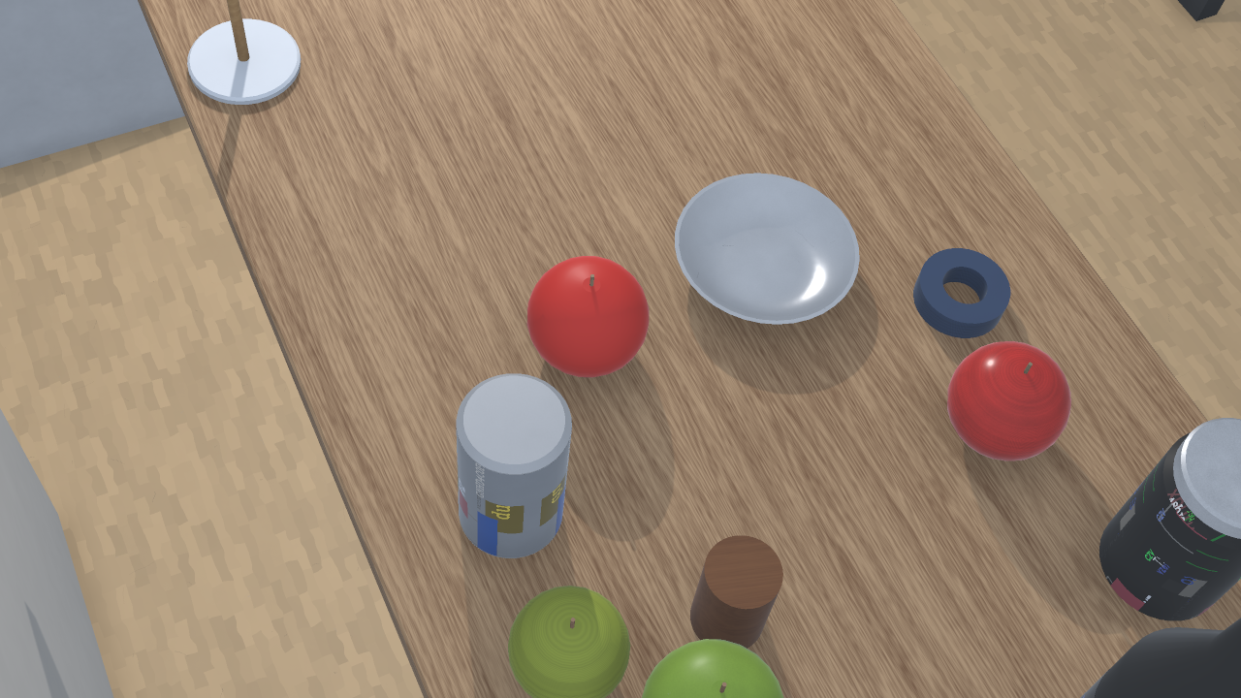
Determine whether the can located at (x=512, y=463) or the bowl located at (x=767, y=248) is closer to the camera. The can.
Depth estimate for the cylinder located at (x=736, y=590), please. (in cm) 85.9 centimeters.
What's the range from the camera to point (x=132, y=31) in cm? 211.0 centimeters.
